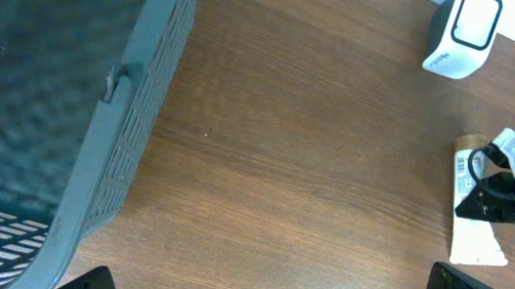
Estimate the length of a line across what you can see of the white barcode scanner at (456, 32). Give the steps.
Real size ~ 10.4 cm
Endpoints: (430, 26), (493, 41)
Size in the image = sqrt((493 - 430)**2 + (41 - 26)**2) = 65 px
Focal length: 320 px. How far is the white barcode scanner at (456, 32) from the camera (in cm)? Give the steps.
Distance from the camera = focal length * real size / size in the image = 320 * 10.4 / 65 = 51.2 cm
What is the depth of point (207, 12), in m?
0.504
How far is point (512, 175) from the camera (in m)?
0.467
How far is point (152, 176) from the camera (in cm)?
45.4
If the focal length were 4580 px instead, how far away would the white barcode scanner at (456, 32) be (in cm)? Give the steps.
Distance from the camera = focal length * real size / size in the image = 4580 * 10.4 / 65 = 732.8 cm
